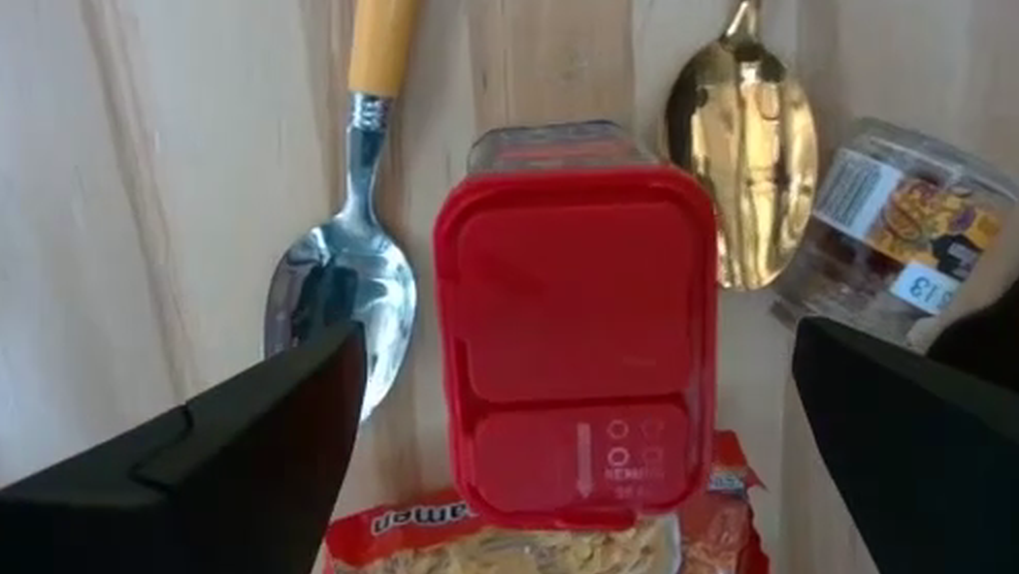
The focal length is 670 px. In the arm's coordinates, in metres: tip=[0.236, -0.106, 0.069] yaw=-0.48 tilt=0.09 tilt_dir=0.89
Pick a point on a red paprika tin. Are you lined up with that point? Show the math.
Red paprika tin: pixel (578, 230)
Where the gripper would land: (581, 340)
Gap right in the picture ≈ -0.001 m
Gap up in the picture ≈ 0.019 m
Picture right, in the arm's axes = (cos(yaw), sin(yaw)) = (cos(-0.48), sin(-0.48)) = (0.887, -0.462)
Picture up, in the arm's axes = (-sin(yaw), cos(yaw)) = (0.462, 0.887)
Move = gap right × picture right + gap up × picture up = -0.001 × (0.887, -0.462) + 0.019 × (0.462, 0.887) = (0.008, 0.017) m
Target = tip + move = (0.236, -0.106) + (0.008, 0.017) = (0.244, -0.089) m
Length of the move = √(0.008² + 0.017²) = 0.019 m
Lined up (within 0.02 m)? 0.019 < 0.02, so yes
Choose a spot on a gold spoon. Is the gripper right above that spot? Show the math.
Gold spoon: pixel (737, 118)
Where the gripper would land: (581, 340)
Gap right in the picture ≈ 0.044 m
Gap up in the picture ≈ 0.031 m
Picture right, in the arm's axes = (cos(yaw), sin(yaw)) = (cos(-0.48), sin(-0.48)) = (0.887, -0.462)
Picture up, in the arm's axes = (-sin(yaw), cos(yaw)) = (0.462, 0.887)
Move = gap right × picture right + gap up × picture up = 0.044 × (0.887, -0.462) + 0.031 × (0.462, 0.887) = (0.053, 0.007) m
Target = tip + move = (0.236, -0.106) + (0.053, 0.007) = (0.289, -0.099) m
Length of the move = √(0.053² + 0.007²) = 0.053 m
Lined up (within 0.02 m)? 0.053 ≥ 0.02, so no
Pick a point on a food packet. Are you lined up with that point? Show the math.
Food packet: pixel (413, 550)
Where the gripper would land: (581, 340)
Gap right in the picture ≈ -0.041 m
Gap up in the picture ≈ -0.091 m
Picture right, in the arm's axes = (cos(yaw), sin(yaw)) = (cos(-0.48), sin(-0.48)) = (0.887, -0.462)
Picture up, in the arm's axes = (-sin(yaw), cos(yaw)) = (0.462, 0.887)
Move = gap right × picture right + gap up × picture up = -0.041 × (0.887, -0.462) + (-0.091) × (0.462, 0.887) = (-0.078, -0.062) m
Target = tip + move = (0.236, -0.106) + (-0.078, -0.062) = (0.158, -0.168) m
Length of the move = √((-0.078)² + (-0.062)²) = 0.100 m
Lined up (within 0.02 m)? 0.100 ≥ 0.02, so no
